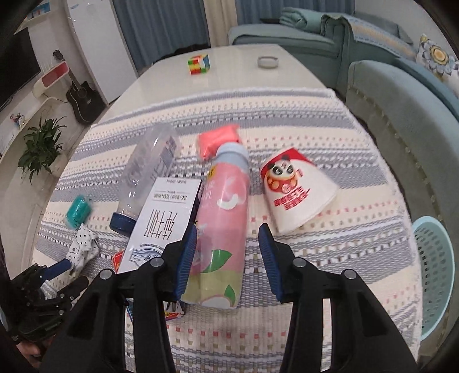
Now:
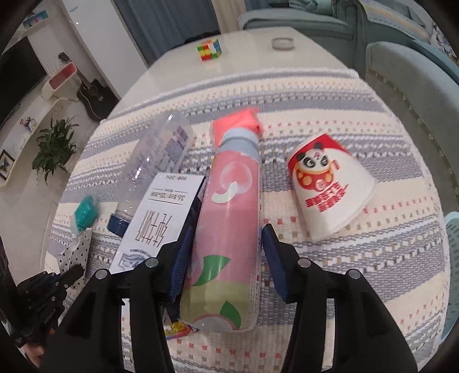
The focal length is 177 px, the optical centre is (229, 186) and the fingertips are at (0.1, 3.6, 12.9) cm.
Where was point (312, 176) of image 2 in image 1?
[279, 181]
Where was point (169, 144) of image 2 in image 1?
[163, 152]
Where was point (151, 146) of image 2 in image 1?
[143, 153]
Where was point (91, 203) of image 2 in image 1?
[84, 202]
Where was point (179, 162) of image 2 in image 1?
[169, 168]
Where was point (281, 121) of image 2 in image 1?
[258, 136]
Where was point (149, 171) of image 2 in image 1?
[141, 175]
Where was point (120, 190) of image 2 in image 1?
[121, 191]
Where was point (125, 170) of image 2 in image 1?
[122, 173]
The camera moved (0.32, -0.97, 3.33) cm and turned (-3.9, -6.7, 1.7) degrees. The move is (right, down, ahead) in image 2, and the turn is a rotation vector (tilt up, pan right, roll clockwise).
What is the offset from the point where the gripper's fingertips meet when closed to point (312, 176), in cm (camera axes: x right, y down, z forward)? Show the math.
Match in image 1: (279, 181)
Lens distortion: too large to triangulate
Depth ≈ 12.5 cm
Right of the camera ≈ 6.3 cm
Down from the camera ≈ -0.8 cm
Offset = (right, down, depth) − fingertips = (6.3, -0.8, 12.5) − (0.1, 3.6, 12.9) = (6.2, -4.4, -0.4) cm
Between the fingers? no
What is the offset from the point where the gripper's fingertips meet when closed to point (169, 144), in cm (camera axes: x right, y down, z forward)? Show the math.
Match in image 1: (163, 152)
Lens distortion: too large to triangulate
Depth ≈ 18.2 cm
Right of the camera ≈ -6.6 cm
Down from the camera ≈ -4.6 cm
Offset = (right, down, depth) − fingertips = (-6.6, -4.6, 18.2) − (0.1, 3.6, 12.9) = (-6.7, -8.2, 5.3) cm
Between the fingers? no
